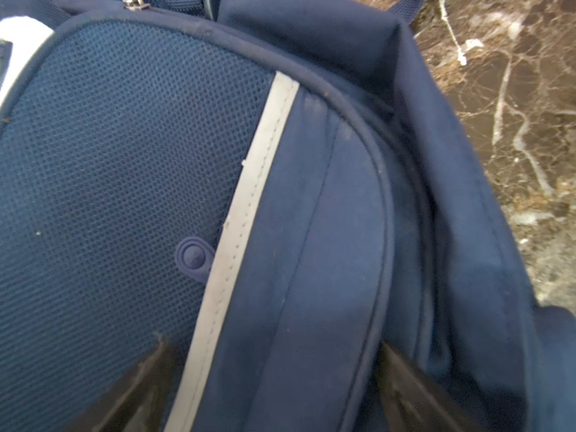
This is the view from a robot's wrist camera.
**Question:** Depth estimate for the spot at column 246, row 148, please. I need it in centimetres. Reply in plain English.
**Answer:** Looking through the camera, the spot at column 246, row 148 is about 8.8 centimetres away.

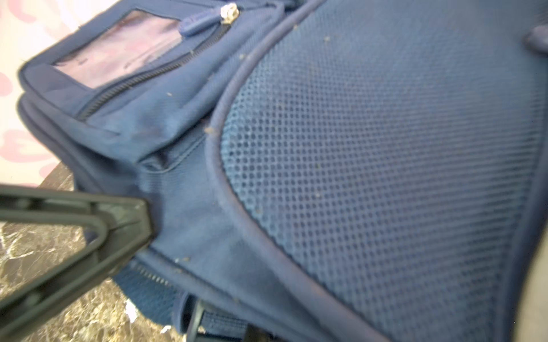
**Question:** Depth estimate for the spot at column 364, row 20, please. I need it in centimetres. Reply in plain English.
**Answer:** Looking through the camera, the spot at column 364, row 20 is about 7.3 centimetres away.

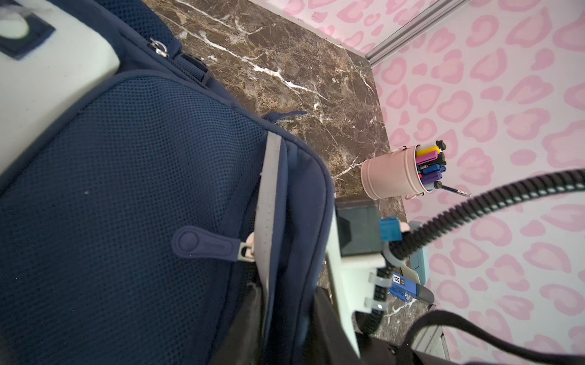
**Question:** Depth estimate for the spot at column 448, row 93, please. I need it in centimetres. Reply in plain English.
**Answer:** Looking through the camera, the spot at column 448, row 93 is about 53.4 centimetres away.

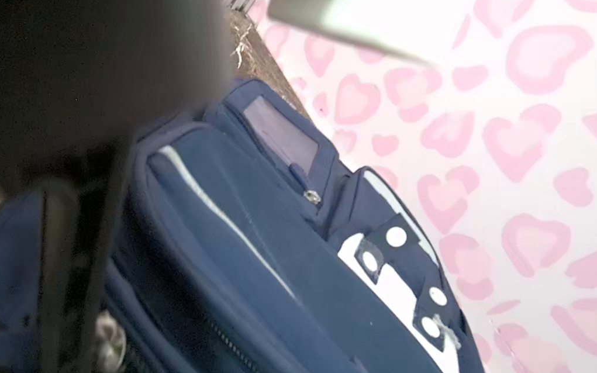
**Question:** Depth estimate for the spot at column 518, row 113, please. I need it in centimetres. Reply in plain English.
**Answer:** Looking through the camera, the spot at column 518, row 113 is about 52.5 centimetres away.

